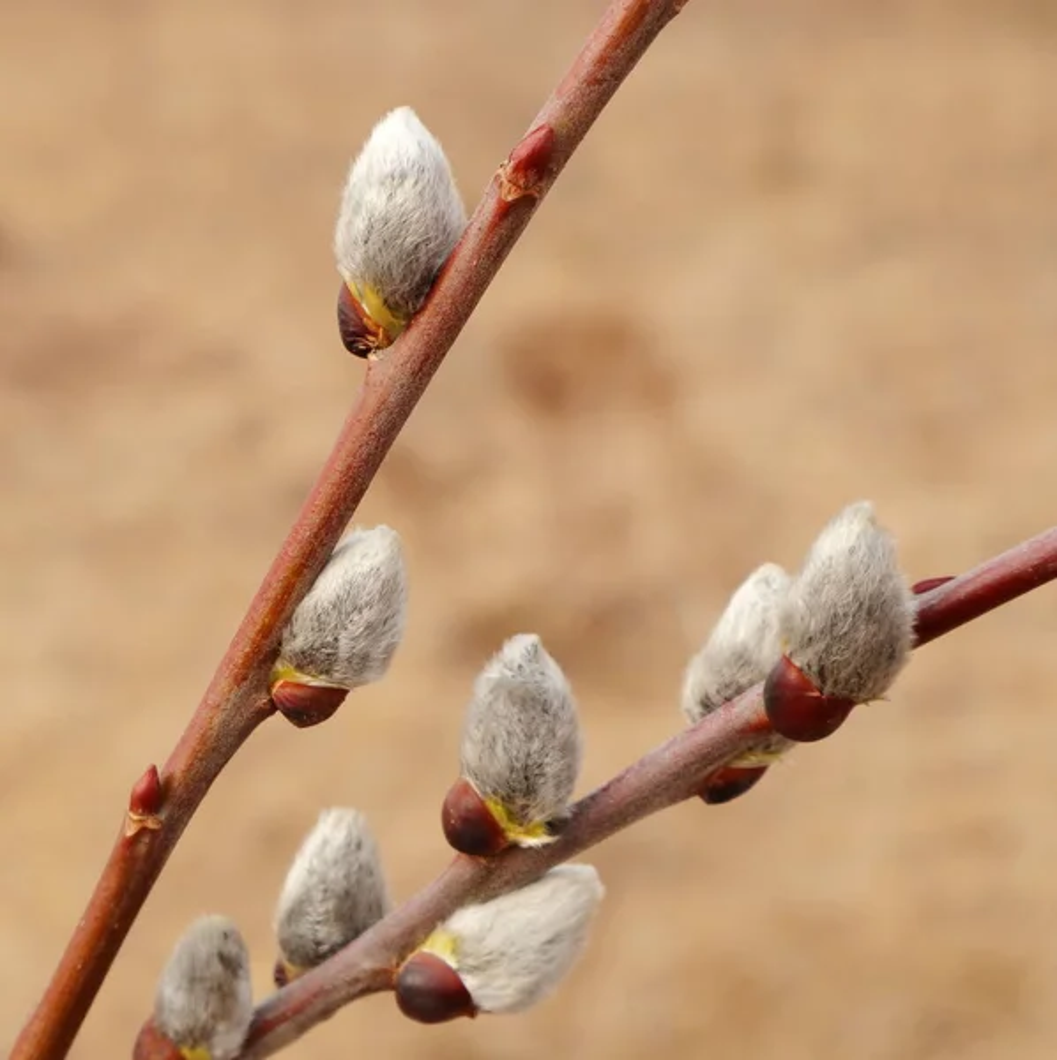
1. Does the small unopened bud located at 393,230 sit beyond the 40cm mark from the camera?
no
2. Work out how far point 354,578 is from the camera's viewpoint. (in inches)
around 6in
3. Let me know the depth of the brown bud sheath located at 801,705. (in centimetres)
around 15cm
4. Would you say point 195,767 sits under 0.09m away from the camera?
no
